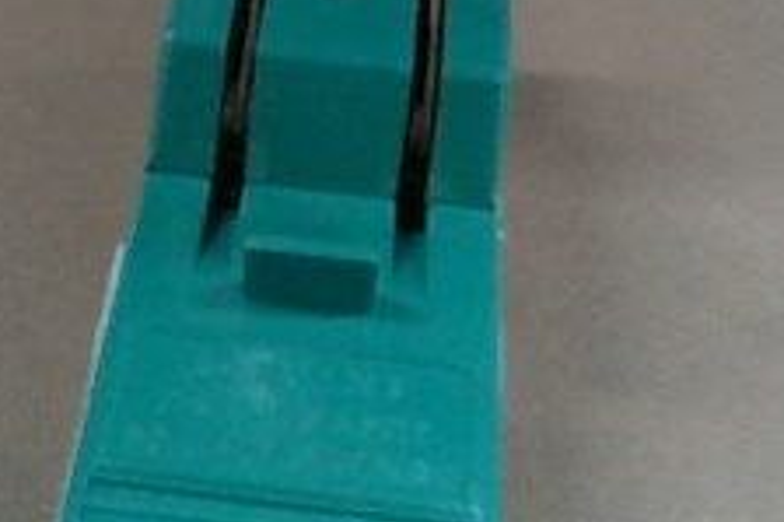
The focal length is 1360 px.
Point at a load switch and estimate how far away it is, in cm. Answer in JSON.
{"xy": [313, 397], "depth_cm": 14.2}
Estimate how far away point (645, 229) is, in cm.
20.3
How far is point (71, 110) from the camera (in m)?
0.215
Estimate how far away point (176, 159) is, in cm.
16.3
